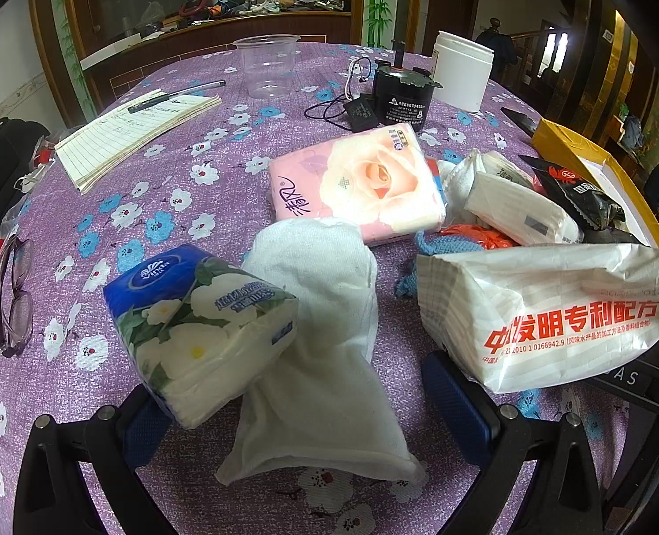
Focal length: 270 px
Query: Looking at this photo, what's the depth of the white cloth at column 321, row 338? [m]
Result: 0.10 m
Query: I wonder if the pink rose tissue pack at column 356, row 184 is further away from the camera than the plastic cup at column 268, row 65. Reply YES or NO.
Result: NO
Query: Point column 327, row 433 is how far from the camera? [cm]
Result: 8 cm
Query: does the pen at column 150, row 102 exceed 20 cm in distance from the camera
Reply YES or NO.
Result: YES
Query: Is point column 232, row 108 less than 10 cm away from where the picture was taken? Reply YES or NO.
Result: NO
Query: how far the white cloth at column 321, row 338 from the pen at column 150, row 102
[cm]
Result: 39 cm
